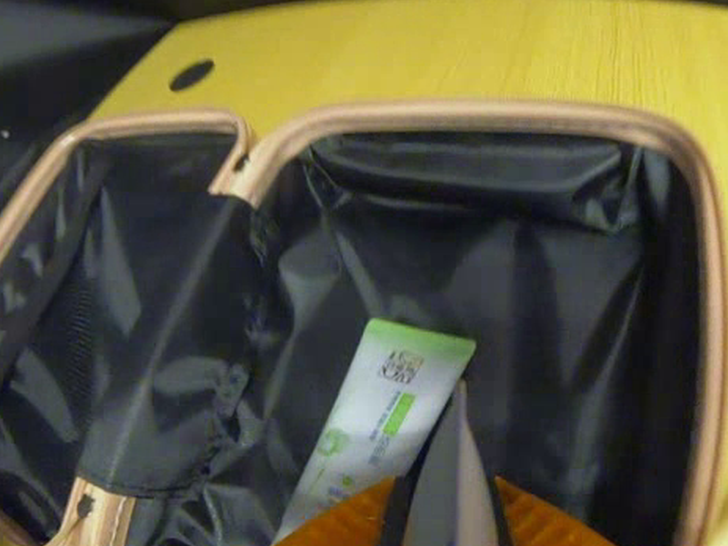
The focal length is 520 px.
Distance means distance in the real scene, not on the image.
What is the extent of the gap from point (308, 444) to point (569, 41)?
36.5cm

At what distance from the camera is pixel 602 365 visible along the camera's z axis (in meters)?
0.21

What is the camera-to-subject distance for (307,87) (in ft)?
1.26

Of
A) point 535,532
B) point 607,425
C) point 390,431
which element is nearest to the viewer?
point 535,532

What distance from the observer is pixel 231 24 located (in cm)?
48.3

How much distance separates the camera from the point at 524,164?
238 mm

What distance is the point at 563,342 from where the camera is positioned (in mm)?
225

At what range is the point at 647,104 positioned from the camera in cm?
28.3

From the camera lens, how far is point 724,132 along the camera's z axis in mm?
254

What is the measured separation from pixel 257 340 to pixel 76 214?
0.685ft

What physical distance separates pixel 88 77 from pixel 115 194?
32.3 centimetres

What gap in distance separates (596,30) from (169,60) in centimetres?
43.4

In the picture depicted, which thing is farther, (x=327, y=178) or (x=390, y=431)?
(x=327, y=178)

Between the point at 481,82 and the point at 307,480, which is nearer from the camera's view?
the point at 307,480

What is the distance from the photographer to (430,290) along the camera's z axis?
265mm

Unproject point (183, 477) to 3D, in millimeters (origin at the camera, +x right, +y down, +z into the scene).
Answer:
(-89, 109, 212)

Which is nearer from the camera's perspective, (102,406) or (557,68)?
(102,406)

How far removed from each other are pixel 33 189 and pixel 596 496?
454 mm

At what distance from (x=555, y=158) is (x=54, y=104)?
0.59 m

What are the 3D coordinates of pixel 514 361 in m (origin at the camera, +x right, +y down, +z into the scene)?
(0.071, 0.048, 0.230)

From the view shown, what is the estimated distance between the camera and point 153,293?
0.783 feet

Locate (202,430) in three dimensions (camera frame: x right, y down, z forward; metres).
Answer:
(-0.082, 0.087, 0.230)

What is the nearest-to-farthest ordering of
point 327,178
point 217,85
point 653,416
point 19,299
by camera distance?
point 653,416 → point 327,178 → point 19,299 → point 217,85
